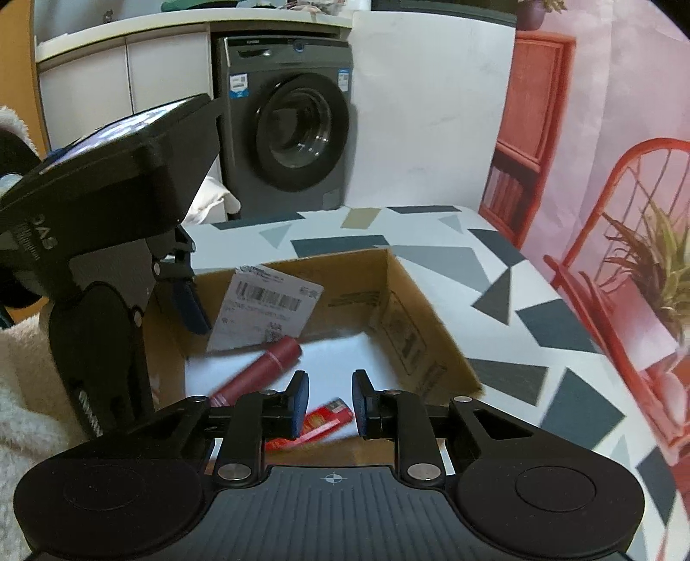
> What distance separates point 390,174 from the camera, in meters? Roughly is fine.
1.31 m
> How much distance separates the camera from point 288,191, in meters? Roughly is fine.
1.22 m
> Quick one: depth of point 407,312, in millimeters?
252 mm
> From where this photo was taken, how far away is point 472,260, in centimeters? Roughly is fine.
46 cm
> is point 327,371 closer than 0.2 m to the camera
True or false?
false
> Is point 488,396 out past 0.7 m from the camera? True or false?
false
